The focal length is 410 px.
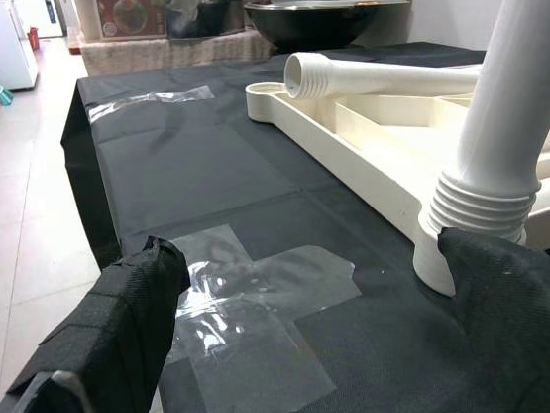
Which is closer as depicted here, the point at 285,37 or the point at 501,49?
the point at 501,49

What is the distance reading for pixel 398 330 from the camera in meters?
0.206

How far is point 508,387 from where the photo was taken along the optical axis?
0.244ft

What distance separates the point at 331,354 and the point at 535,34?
0.540 feet

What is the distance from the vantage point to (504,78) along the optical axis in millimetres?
177

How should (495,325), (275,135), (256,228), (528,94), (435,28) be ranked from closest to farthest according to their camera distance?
(495,325) → (528,94) → (256,228) → (275,135) → (435,28)

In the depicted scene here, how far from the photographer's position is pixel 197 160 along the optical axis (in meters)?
0.398

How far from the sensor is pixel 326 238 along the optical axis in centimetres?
27.9

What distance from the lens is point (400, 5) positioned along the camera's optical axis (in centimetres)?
104.0

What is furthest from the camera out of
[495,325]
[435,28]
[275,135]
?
[435,28]

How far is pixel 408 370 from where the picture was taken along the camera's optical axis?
7.27 inches

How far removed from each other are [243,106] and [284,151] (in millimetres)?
152

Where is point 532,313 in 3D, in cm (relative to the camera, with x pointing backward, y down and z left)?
(-6.9, 1.8, -4.4)

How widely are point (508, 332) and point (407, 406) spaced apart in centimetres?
11.4

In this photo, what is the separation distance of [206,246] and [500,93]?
0.629 ft

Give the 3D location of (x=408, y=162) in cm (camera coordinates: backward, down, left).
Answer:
(-36.6, -4.0, -12.0)

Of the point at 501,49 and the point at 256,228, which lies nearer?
the point at 501,49

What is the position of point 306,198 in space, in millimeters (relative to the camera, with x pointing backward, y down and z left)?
(-330, -7, -25)

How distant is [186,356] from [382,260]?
5.10 inches

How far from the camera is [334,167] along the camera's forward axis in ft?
1.181

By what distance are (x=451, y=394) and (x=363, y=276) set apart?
0.084m

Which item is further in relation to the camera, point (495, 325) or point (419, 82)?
point (419, 82)

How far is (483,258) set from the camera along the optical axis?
0.085 m
